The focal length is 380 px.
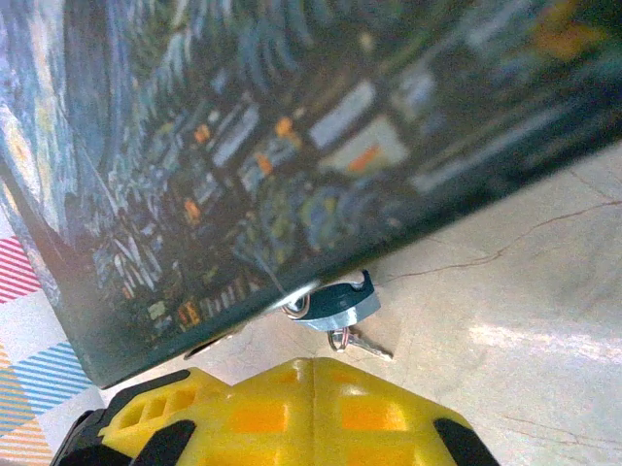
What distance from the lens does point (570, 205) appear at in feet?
0.274

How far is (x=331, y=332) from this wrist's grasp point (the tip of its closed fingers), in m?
0.057

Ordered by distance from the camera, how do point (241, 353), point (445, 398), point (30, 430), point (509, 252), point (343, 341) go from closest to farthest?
1. point (509, 252)
2. point (445, 398)
3. point (343, 341)
4. point (241, 353)
5. point (30, 430)

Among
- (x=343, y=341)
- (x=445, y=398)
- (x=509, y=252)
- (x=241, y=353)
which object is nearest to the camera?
(x=509, y=252)

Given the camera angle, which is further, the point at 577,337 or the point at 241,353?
the point at 241,353

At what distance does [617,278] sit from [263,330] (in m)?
0.143

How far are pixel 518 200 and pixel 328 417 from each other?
0.218ft

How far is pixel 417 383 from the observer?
13.1 cm

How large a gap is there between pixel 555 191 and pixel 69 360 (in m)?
0.696

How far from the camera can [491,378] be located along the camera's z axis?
11.1cm

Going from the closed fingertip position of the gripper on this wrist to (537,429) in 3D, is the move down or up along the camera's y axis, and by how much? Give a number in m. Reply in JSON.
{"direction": "down", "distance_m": 0.020}

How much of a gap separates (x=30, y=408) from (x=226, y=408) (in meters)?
0.662

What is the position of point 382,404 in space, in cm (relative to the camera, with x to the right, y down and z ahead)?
(1.4, 3.1, 7.0)

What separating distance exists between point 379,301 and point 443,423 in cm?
7.0

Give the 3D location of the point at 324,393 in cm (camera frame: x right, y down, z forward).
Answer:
(0.3, 3.0, 7.2)

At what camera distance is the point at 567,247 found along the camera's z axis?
3.41 inches

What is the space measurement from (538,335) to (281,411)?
70 mm

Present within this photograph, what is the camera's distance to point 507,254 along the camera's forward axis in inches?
3.79

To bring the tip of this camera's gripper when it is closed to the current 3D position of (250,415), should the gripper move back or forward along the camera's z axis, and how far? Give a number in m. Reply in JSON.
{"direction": "back", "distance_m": 0.021}

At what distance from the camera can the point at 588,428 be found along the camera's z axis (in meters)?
0.096

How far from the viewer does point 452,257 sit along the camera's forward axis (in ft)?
0.351

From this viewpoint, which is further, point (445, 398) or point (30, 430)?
point (30, 430)

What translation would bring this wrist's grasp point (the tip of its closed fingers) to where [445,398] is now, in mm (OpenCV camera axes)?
(44, 19, 32)

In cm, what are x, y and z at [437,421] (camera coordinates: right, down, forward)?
(2.1, 3.1, 6.2)

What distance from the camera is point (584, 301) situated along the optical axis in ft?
0.287

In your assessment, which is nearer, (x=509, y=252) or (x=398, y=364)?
(x=509, y=252)

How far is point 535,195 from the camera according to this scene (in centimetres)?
8.8
